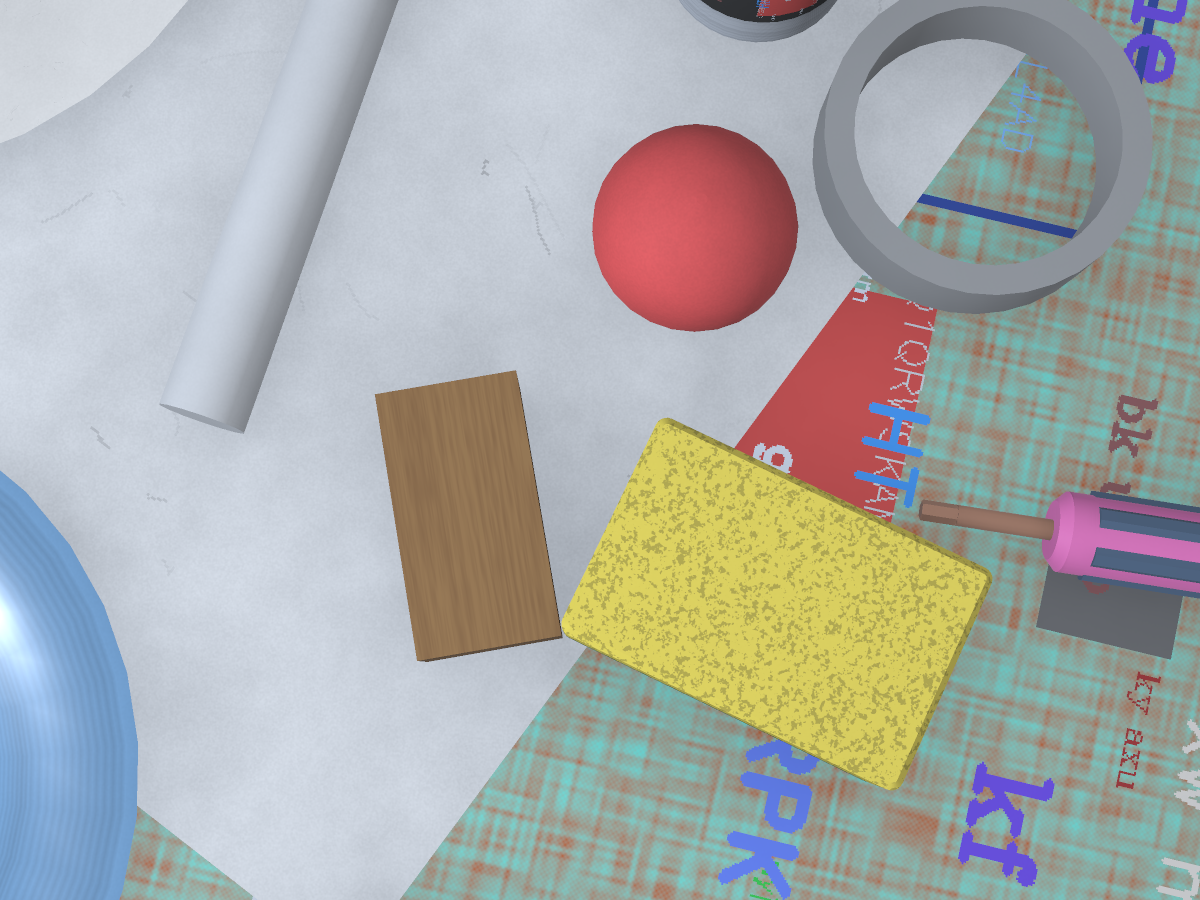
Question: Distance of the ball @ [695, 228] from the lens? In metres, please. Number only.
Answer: 0.421

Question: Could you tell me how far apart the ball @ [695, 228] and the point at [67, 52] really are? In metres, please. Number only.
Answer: 0.195

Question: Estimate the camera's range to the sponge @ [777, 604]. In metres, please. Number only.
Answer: 0.427

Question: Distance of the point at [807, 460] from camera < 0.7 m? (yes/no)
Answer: Yes.

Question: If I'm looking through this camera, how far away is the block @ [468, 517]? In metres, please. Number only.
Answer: 0.437

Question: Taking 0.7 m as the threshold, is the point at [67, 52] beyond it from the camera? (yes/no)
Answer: No.

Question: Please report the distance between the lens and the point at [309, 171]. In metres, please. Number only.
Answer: 0.456

